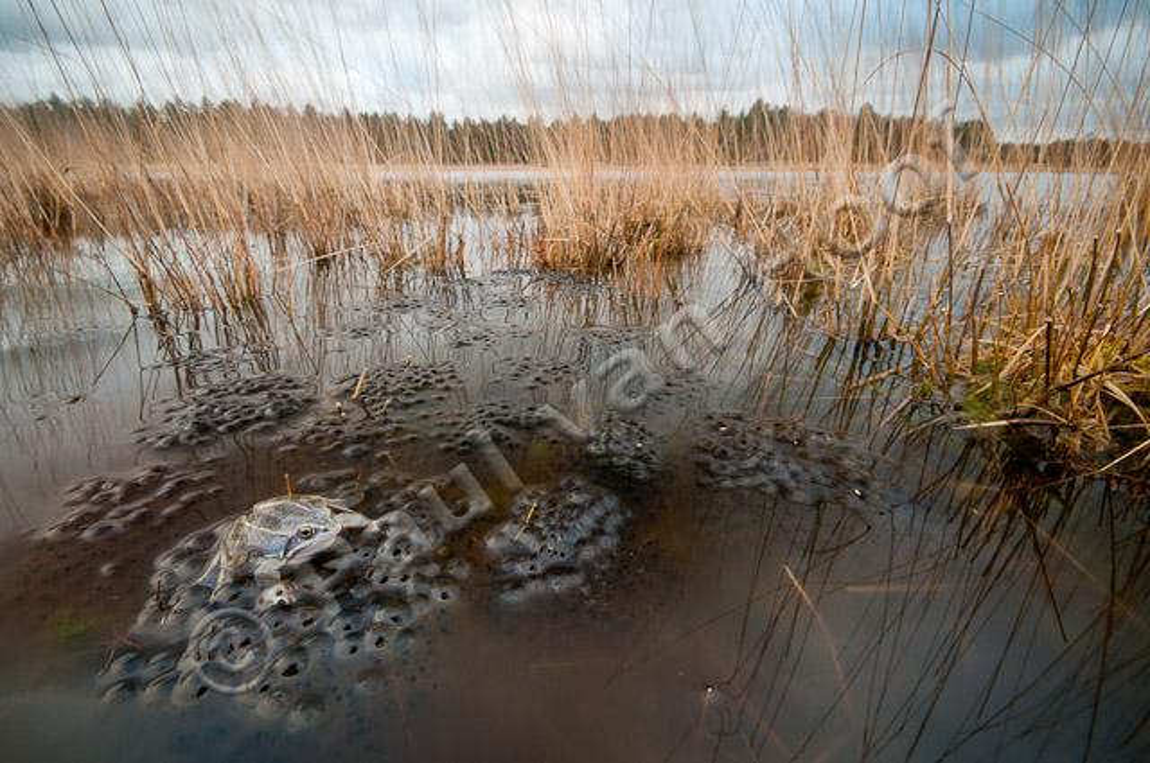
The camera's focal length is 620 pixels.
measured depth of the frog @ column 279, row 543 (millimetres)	302
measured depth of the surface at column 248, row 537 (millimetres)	302
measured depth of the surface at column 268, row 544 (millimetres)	301
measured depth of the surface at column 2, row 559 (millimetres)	302
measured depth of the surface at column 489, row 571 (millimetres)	312
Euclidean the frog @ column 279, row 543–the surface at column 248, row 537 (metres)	0.015
